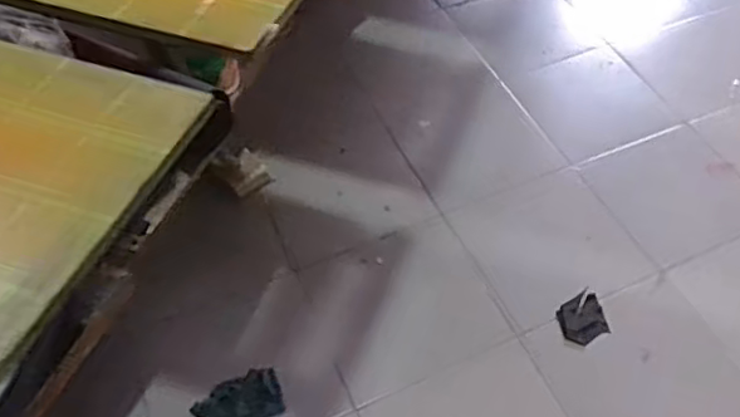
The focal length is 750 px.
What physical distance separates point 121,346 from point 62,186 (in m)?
0.862

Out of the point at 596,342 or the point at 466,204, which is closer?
the point at 596,342

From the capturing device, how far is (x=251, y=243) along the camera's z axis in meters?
1.886

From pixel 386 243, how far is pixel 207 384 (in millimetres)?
550

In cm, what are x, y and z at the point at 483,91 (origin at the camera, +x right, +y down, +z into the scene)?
(34.2, -35.4, 222.7)

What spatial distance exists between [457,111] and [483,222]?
1.121ft

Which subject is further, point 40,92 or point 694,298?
point 694,298

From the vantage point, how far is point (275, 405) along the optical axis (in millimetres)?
1589

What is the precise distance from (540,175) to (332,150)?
0.595 meters

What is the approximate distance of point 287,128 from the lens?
2.208 meters

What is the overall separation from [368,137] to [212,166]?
0.474m

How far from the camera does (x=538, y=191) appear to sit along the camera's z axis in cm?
209.2

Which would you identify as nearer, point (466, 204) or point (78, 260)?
point (78, 260)

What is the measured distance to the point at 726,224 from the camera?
1930mm

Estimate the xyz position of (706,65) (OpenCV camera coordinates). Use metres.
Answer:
(1.147, -0.486, 2.440)

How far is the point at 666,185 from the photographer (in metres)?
2.005

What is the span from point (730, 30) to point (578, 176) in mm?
864

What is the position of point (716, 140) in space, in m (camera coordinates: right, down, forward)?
(1.021, -0.202, 2.107)

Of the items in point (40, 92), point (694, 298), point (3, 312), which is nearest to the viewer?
point (3, 312)

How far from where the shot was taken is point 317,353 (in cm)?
167.4

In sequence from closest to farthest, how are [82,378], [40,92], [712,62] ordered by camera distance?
[40,92], [82,378], [712,62]

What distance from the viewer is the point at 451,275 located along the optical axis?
1809mm

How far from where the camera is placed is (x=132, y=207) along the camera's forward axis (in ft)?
2.637
